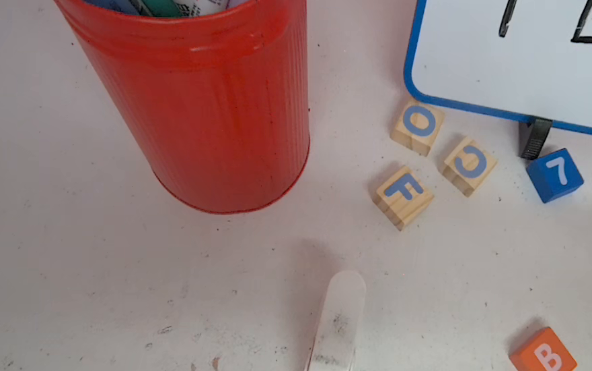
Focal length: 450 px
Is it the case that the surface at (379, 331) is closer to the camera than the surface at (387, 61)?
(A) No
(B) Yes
(B) Yes
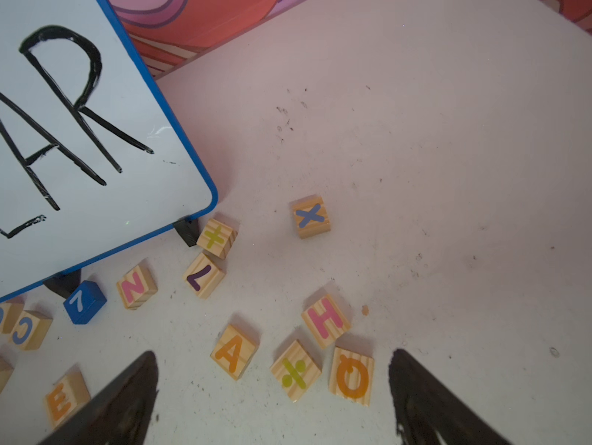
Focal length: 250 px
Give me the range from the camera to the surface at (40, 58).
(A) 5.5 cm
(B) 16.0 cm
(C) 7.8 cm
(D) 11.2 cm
(B) 16.0 cm
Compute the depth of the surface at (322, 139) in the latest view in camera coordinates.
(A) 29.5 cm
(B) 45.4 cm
(A) 29.5 cm
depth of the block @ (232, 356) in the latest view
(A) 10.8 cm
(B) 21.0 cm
(B) 21.0 cm
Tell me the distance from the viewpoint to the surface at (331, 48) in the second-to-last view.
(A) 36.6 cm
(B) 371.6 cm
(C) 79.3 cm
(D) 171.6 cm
(A) 36.6 cm
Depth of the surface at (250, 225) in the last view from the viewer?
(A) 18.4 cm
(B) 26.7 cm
(B) 26.7 cm
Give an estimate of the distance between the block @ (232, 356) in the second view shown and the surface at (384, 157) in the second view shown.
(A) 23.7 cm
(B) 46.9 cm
(A) 23.7 cm
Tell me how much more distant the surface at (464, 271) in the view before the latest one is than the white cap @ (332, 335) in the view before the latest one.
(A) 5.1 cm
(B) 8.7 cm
(A) 5.1 cm
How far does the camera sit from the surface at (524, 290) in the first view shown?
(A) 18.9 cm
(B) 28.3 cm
(B) 28.3 cm
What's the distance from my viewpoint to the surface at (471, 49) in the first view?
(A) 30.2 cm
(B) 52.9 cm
(A) 30.2 cm
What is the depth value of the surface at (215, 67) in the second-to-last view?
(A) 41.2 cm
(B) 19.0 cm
(B) 19.0 cm
